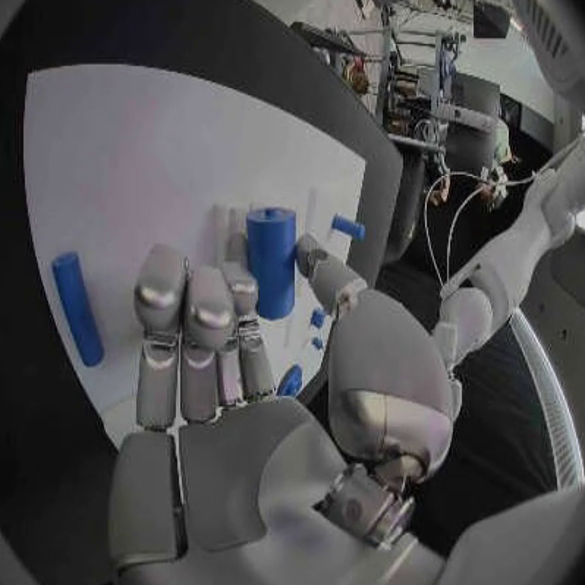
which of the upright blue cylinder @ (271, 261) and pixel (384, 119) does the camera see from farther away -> pixel (384, 119)
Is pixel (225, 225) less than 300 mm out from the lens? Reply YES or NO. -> YES
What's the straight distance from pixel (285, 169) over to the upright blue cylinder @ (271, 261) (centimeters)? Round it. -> 7
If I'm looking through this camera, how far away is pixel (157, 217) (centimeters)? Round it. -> 9
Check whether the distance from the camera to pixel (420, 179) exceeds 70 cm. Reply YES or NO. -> YES
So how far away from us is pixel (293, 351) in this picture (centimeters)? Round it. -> 30
